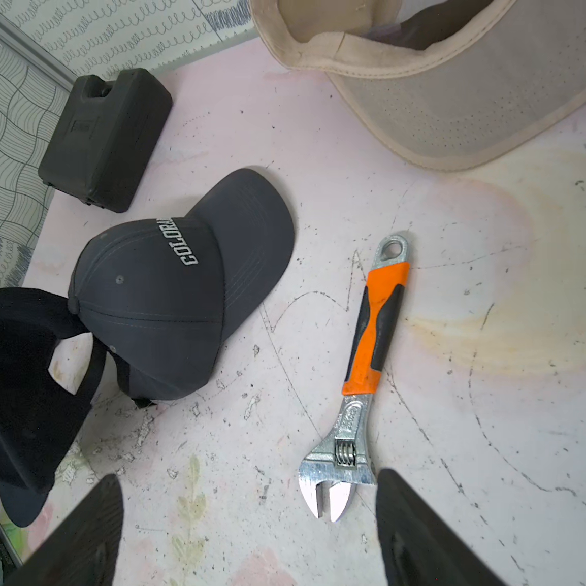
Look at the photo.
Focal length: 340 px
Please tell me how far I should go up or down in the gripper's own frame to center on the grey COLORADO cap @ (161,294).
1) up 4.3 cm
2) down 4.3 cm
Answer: 2) down 4.3 cm
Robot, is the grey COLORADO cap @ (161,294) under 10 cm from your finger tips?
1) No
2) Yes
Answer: 1) No
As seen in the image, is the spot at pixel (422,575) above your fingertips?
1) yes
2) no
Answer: 2) no
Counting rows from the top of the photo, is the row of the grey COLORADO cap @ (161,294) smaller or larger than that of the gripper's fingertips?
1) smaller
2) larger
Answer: 1) smaller
